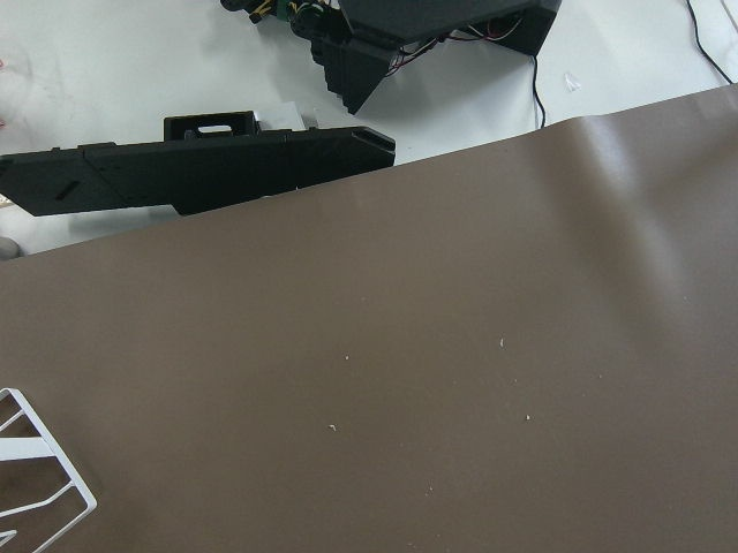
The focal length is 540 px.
For the spot at pixel <616, 523> versus the spot at pixel <265, 195>, the deeper object is the spot at pixel <265, 195>.
The spot at pixel <491, 114> has a depth from the camera of 694 millimeters.
The camera depth at the spot at pixel <710, 499> is 479 millimeters.
Depth comparison of the spot at pixel <691, 161> and the spot at pixel <424, 429>: the farther is the spot at pixel <691, 161>.
The estimated depth of the spot at pixel <616, 362> from the camera is 508 millimeters.
A string stretched from the spot at pixel <265, 195> to the spot at pixel <424, 429> would measure 306 millimeters.
The distance of the spot at pixel <691, 161> from the spot at pixel <616, 523> is about 375 millimeters.
